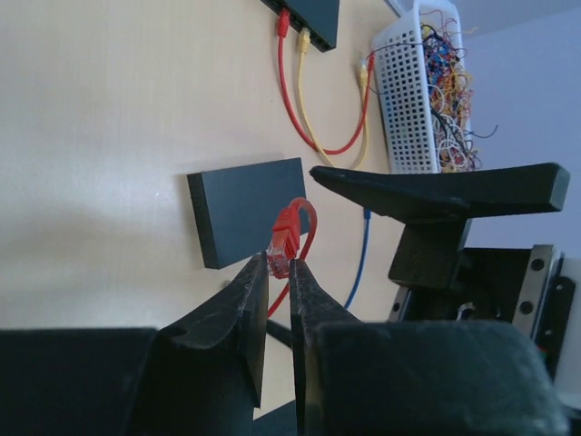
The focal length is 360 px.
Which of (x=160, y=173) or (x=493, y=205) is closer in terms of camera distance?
(x=493, y=205)

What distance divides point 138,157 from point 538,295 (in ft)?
1.010

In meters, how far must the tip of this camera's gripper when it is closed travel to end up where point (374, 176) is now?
0.076

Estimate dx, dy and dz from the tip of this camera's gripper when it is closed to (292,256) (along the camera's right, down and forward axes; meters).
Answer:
(0.006, -0.002, 0.000)

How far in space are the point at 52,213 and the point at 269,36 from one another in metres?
0.326

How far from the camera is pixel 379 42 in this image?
0.632 meters

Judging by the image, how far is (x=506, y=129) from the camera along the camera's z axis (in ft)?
2.636

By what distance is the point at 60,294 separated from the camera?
0.269m

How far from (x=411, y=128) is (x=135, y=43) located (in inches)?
18.76

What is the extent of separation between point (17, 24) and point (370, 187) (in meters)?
0.270

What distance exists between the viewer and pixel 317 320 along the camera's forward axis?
8.1 centimetres

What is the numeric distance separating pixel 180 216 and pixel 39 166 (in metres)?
0.124

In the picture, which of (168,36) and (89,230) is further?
(168,36)

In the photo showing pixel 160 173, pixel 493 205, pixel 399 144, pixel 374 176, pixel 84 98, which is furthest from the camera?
pixel 399 144

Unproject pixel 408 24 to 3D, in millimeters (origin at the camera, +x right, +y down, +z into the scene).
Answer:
(187, -320, 569)

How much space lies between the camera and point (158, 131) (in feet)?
1.086

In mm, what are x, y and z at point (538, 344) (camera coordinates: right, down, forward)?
(101, 50, 145)

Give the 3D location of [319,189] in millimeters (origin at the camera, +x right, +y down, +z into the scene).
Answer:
(39, -50, 528)

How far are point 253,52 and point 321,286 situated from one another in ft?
1.096

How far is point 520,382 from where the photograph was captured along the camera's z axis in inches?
1.19

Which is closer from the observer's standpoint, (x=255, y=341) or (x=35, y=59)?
(x=255, y=341)

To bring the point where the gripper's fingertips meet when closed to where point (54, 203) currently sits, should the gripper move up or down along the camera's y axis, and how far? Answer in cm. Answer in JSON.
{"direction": "up", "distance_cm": 3.2}

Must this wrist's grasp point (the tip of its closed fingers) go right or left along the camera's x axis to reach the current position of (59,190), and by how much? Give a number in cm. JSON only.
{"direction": "left", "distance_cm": 17.2}

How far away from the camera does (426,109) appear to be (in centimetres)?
59.2

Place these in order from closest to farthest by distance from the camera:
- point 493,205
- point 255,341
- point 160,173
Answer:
point 255,341, point 493,205, point 160,173

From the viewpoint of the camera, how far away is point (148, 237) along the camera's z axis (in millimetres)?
324

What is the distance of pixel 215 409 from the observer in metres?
0.061
